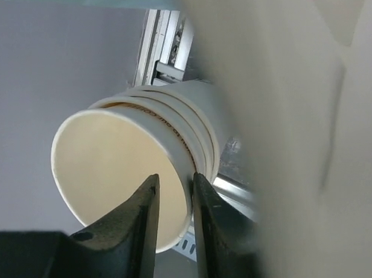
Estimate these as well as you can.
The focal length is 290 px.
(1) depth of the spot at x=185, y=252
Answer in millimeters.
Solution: About 372mm from the camera.
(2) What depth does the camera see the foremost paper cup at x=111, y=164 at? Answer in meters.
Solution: I'd estimate 0.201m.
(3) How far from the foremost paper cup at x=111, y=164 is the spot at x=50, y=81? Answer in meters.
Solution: I'd say 0.096m.
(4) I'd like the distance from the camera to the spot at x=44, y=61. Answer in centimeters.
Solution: 22.3cm from the camera.
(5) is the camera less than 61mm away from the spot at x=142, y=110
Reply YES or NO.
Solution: NO
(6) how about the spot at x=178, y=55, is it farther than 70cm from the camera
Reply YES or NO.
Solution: NO
